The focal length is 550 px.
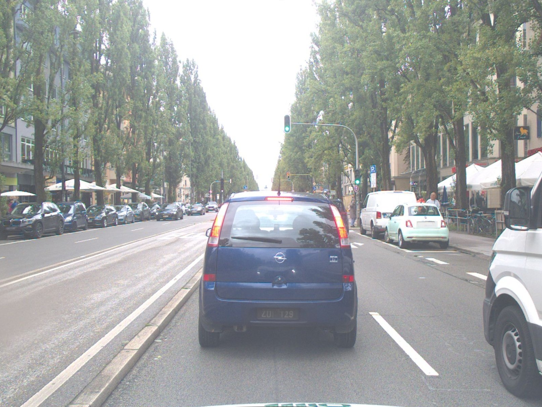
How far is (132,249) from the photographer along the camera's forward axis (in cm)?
1634

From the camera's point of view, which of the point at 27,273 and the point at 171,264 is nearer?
the point at 27,273

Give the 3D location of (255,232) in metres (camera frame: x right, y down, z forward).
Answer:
(-0.15, 0.28, 5.53)

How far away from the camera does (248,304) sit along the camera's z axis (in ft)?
17.3

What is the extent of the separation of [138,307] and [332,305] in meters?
3.18

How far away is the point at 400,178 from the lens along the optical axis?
71.9 meters

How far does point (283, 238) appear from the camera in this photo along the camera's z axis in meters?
5.51

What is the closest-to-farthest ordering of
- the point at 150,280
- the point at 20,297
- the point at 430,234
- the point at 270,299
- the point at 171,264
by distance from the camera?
the point at 270,299 < the point at 20,297 < the point at 150,280 < the point at 171,264 < the point at 430,234

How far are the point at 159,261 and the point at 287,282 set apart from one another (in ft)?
27.0

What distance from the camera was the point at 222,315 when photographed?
5.32m

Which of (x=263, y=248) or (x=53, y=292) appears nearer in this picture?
(x=263, y=248)

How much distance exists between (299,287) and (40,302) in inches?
169

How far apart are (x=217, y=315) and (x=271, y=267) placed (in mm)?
681

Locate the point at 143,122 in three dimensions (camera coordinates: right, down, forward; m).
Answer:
(-16.29, -9.89, 70.06)

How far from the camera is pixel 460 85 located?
2152 cm

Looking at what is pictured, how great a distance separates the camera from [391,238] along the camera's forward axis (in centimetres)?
2064

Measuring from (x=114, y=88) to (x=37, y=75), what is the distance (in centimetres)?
1478

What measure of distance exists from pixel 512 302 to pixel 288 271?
2.04m

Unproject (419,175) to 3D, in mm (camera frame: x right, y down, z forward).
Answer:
(16320, -2897, 60013)

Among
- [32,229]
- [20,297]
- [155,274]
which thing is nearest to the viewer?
[20,297]

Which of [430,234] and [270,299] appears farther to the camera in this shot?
[430,234]

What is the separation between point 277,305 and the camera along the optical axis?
5249 mm

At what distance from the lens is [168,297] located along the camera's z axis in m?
8.20
